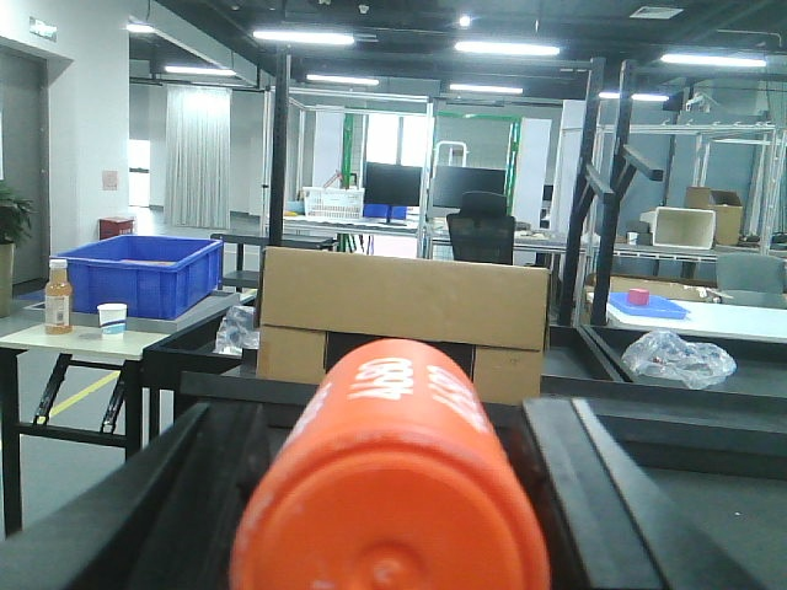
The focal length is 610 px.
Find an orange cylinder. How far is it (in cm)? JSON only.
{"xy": [394, 491], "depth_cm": 7.8}
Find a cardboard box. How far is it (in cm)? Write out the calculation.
Location: (406, 301)
Edge pixels: (260, 316), (545, 337)
Apparent span = sqrt((545 - 260)^2 + (337 - 316)^2) = 286 px
Physical span ≈ 44.8 cm
Distance from the camera = focal length * physical span / apparent span = 610 * 44.8 / 286 = 95.6 cm
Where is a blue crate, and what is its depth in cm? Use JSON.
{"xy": [135, 273], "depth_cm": 151.4}
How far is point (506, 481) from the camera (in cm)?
7.9
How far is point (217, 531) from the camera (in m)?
0.080
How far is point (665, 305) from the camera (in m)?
2.211
